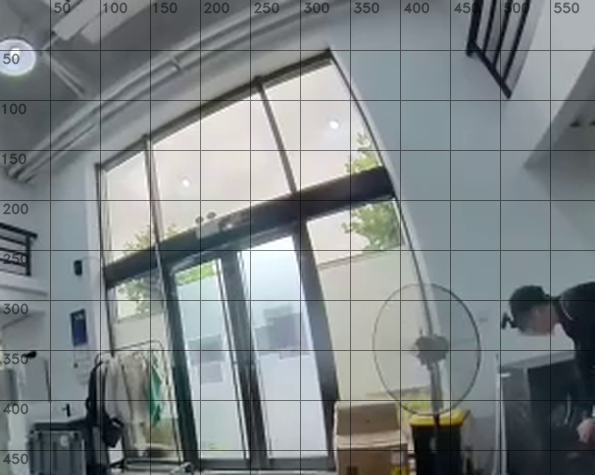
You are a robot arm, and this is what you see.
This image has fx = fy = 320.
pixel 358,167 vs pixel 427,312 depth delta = 4.7 ft
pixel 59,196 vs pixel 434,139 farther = pixel 59,196
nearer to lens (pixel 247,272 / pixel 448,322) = pixel 448,322
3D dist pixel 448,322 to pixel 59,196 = 16.5 ft
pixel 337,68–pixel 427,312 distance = 10.2 ft
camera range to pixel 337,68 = 13.1 ft
